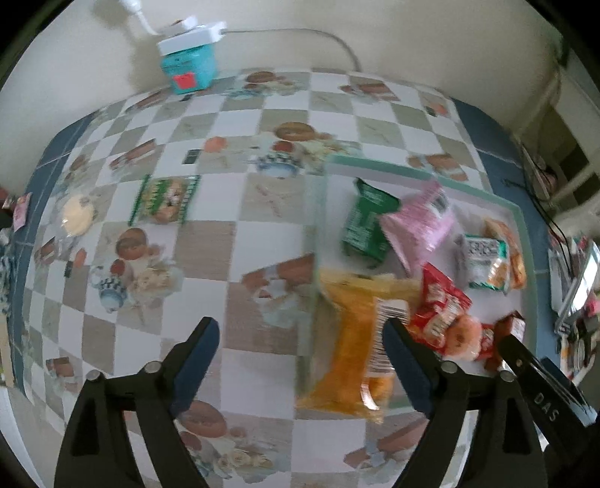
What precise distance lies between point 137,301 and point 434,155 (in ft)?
1.354

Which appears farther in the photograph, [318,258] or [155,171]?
[155,171]

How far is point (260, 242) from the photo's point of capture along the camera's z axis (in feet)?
0.718

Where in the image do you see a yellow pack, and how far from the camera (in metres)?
(349,345), 0.131 metres

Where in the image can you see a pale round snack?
[77, 216]

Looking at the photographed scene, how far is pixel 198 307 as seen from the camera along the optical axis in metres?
0.198

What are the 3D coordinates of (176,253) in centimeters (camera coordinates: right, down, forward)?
(-12.6, -0.5, 21.4)

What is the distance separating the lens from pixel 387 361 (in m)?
0.124

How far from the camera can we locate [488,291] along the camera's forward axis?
203 mm

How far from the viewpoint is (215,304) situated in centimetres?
20.0

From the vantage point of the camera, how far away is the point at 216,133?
0.265 metres

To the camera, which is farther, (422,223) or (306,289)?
(306,289)

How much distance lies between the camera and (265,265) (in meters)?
0.212

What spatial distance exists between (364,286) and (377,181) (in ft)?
0.474

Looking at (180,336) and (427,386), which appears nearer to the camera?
(427,386)

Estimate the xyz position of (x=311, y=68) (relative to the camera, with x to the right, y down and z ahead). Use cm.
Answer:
(2.4, -35.2, 32.0)

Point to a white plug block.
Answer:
(187,41)

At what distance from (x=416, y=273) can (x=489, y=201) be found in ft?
0.607

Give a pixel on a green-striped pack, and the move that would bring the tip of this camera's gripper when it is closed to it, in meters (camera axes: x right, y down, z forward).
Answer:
[165,201], offset (-0.141, -0.095, 0.079)

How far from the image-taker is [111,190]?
0.784ft

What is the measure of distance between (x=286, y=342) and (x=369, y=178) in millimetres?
191
